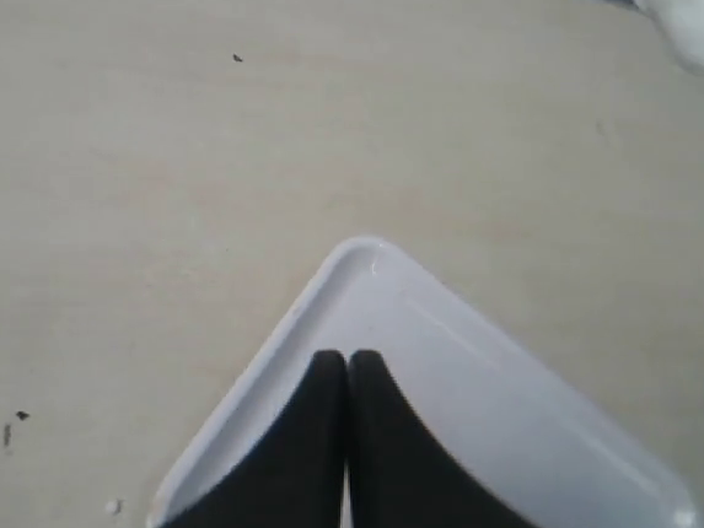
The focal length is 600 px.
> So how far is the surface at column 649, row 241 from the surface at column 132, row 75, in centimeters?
It comes to 38.6 cm.
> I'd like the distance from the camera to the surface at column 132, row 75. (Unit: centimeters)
33.8 cm or so.
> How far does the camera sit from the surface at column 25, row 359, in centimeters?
It's about 24.7 cm away.
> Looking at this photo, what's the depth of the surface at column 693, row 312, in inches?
Roughly 17.7 in.
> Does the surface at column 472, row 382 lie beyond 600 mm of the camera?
No
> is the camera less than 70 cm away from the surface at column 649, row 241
Yes
